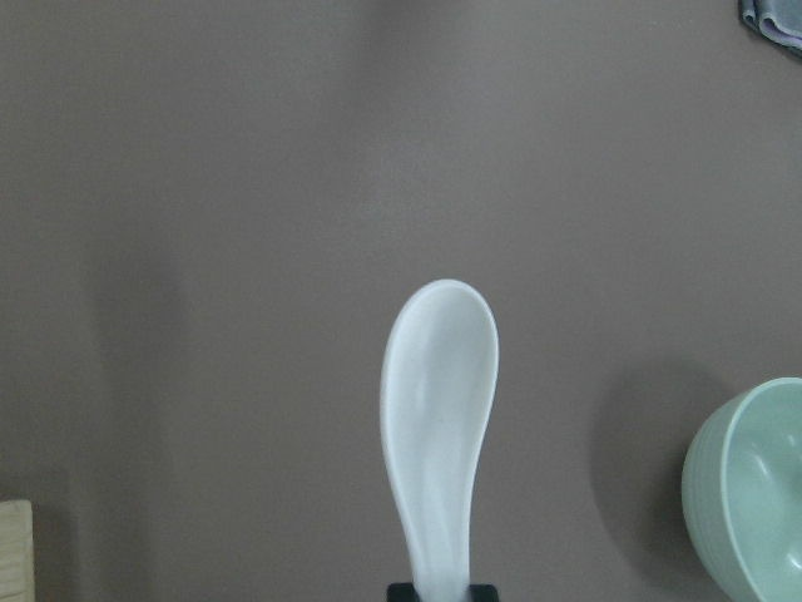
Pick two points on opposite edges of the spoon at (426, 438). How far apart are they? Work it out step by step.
Physical span ≈ 3.0 cm
Endpoints: (381, 433), (480, 446)
Apparent span = √((480 − 381)² + (446 − 433)²) = 100 px
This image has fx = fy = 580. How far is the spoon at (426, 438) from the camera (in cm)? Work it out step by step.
Distance = focal length × physical span ÷ apparent span = 580 × 3.0 ÷ 100 = 17.4 cm
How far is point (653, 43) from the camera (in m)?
0.45
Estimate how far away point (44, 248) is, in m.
0.26
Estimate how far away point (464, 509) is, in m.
0.16
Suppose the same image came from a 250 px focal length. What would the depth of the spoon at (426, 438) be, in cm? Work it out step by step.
Distance = focal length × physical span ÷ apparent span = 250 × 3.0 ÷ 100 = 7.5 cm
